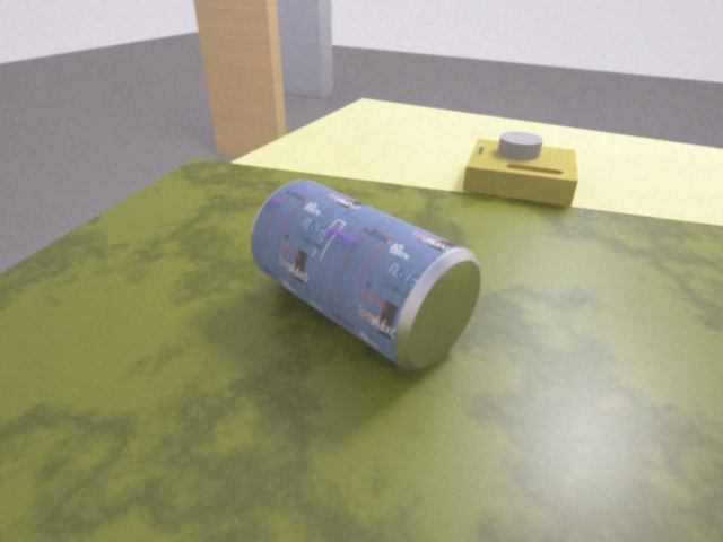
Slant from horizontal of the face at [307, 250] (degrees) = 57
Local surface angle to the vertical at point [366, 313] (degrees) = 10
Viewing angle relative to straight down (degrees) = 57
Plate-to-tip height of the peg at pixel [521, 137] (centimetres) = 1.5
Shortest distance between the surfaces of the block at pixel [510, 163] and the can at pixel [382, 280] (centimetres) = 16.0
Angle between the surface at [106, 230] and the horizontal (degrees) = 0
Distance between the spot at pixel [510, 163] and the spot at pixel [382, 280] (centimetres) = 26.7
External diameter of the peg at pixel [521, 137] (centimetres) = 3.9
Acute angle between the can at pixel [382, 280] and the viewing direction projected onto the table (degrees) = 45
